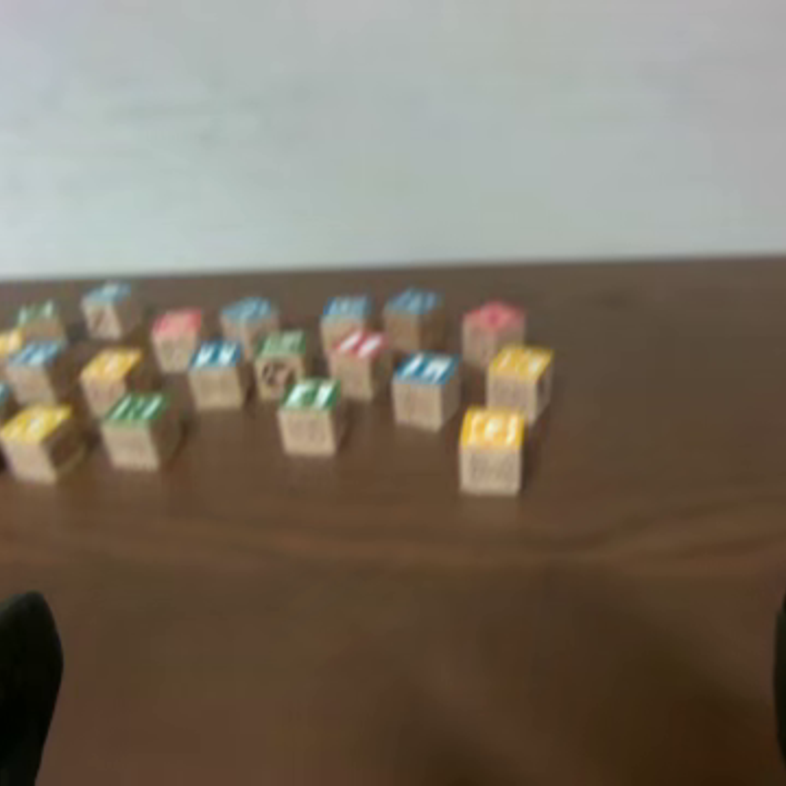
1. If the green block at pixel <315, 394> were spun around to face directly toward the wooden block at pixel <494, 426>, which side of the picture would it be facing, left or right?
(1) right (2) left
1
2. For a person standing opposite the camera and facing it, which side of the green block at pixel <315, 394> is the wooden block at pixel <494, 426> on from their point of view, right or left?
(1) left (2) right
1
